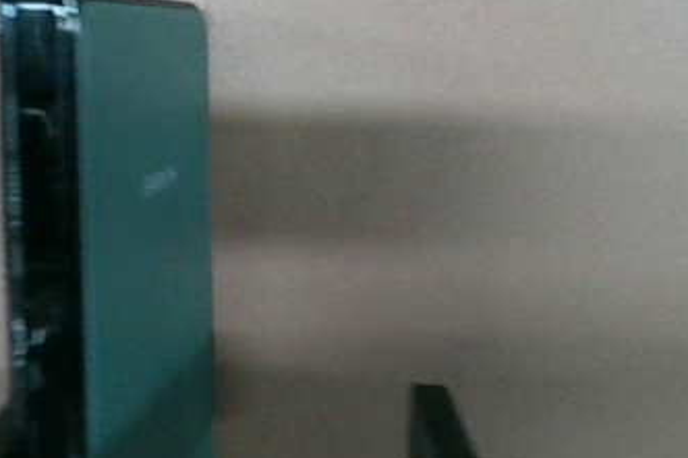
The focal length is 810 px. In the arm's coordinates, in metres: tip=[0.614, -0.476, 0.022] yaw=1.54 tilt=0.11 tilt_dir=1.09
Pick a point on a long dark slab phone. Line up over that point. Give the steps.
Long dark slab phone: pixel (146, 231)
Where the gripper would land: (230, 362)
Gap right in the image ≈ -0.014 m
Gap up in the image ≈ 0.046 m
Image right, in the arm's axes = (cos(yaw), sin(yaw)) = (cos(1.54), sin(1.54)) = (0.031, 1.000)
Image up, in the arm's axes = (-sin(yaw), cos(yaw)) = (-1.000, 0.031)
Move = gap right × image right + gap up × image up = -0.014 × (0.031, 1.000) + 0.046 × (-1.000, 0.031) = (-0.046, -0.013) m
Target = tip + move = (0.614, -0.476) + (-0.046, -0.013) = (0.568, -0.489) m
Distance to move = √((-0.046)² + (-0.013)²) = 0.048 m
Lined up before the move (within 0.02 m)? 0.048 ≥ 0.02, so no
